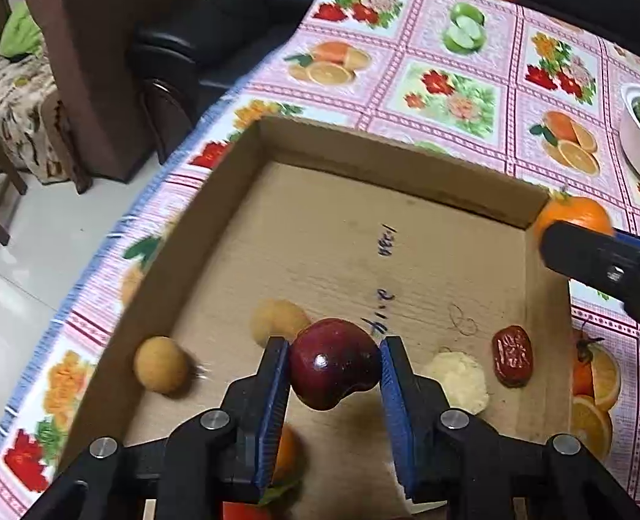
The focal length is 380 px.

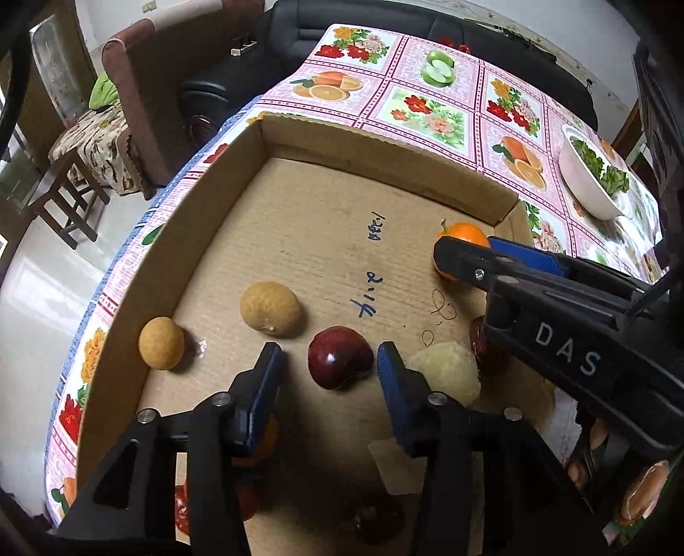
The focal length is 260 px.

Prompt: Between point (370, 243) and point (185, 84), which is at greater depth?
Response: point (185, 84)

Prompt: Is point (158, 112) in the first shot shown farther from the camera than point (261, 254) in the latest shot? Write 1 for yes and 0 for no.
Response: 1

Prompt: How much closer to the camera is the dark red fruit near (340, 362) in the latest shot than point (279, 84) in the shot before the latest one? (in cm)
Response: 20.5 centimeters

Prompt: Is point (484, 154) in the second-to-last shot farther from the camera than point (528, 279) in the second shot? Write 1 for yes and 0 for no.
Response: 1

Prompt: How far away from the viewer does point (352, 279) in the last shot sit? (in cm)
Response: 15.0 centimeters

